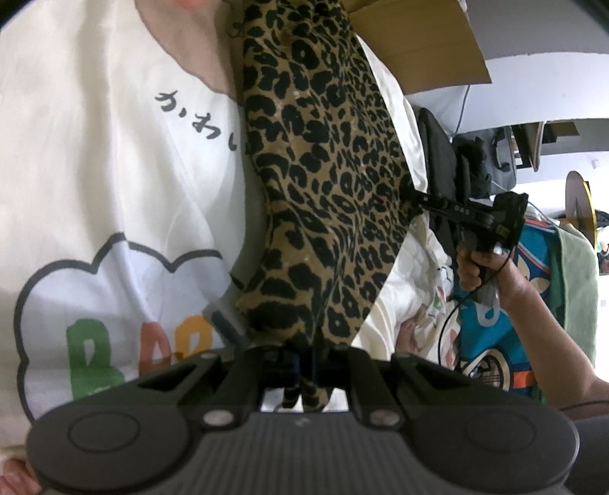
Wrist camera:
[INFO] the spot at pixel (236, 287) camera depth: 15.1 centimeters
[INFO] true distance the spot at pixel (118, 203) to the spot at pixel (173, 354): 7.3 centimeters
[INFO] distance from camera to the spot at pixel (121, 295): 10.1 centimeters
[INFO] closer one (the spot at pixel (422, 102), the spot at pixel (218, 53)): The spot at pixel (218, 53)
